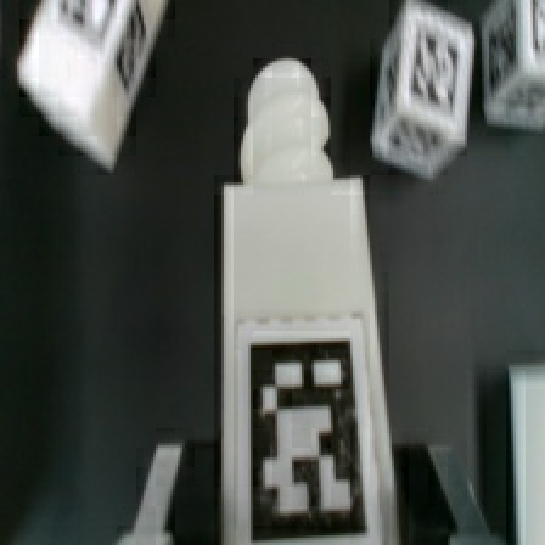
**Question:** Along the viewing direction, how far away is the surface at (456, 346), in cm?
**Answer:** 18.1

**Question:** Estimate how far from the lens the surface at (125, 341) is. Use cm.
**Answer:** 16.8

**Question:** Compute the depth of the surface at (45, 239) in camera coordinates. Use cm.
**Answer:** 17.0

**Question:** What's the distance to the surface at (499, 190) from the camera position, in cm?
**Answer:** 19.2

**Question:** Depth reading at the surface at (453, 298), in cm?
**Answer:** 18.3

